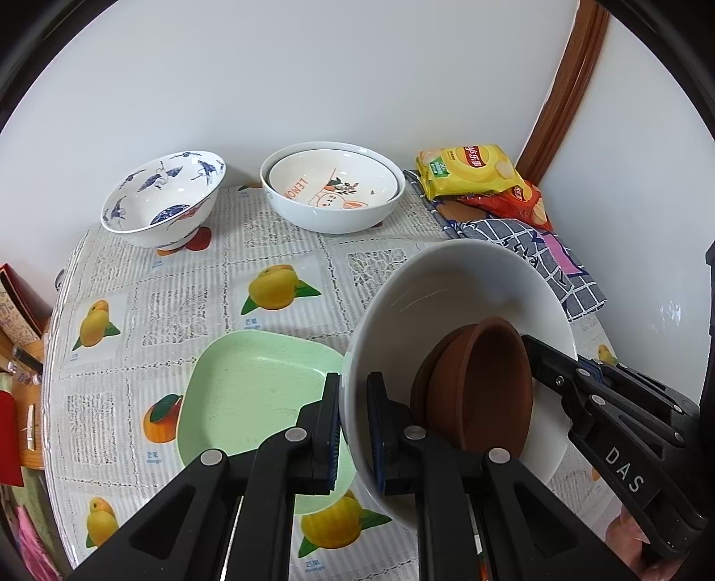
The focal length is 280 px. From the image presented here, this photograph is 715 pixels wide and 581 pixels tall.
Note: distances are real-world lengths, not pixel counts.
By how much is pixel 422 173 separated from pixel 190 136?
383mm

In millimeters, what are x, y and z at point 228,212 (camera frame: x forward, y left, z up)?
(353, 181, 143)

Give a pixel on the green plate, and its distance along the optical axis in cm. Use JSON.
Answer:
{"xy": [250, 385], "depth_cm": 22.1}

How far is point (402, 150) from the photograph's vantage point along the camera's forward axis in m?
0.448

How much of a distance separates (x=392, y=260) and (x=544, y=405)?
25.5cm

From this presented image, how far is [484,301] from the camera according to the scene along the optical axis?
13.4 cm

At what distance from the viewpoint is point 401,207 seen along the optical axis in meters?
0.414

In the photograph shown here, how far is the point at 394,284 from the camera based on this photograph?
3.76 inches

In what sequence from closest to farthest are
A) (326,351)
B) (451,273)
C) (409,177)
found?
(451,273), (326,351), (409,177)

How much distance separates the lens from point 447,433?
0.271 ft

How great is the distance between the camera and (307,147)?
371 mm

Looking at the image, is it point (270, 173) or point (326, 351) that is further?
point (270, 173)

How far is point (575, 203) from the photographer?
45.1cm

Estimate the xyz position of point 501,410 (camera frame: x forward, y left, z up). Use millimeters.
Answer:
(110, -70, -47)

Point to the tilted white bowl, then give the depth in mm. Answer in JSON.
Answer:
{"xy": [429, 286], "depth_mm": 122}

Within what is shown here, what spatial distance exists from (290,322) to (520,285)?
0.713 ft

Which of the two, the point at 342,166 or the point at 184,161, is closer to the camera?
the point at 184,161

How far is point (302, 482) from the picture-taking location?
0.207ft

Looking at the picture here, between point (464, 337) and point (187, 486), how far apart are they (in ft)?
0.327
